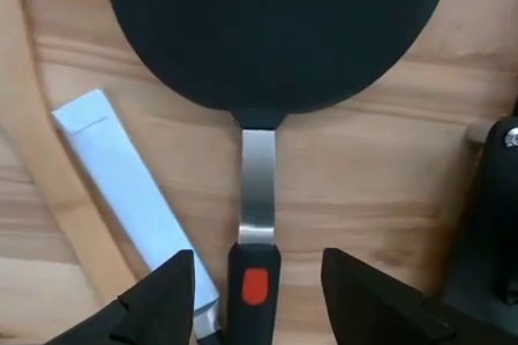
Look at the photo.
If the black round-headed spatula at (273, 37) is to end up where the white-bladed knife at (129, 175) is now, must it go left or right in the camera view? left
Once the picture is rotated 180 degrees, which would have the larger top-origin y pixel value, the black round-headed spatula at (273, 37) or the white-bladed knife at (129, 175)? the black round-headed spatula
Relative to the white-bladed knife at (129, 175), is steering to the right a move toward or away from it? away from
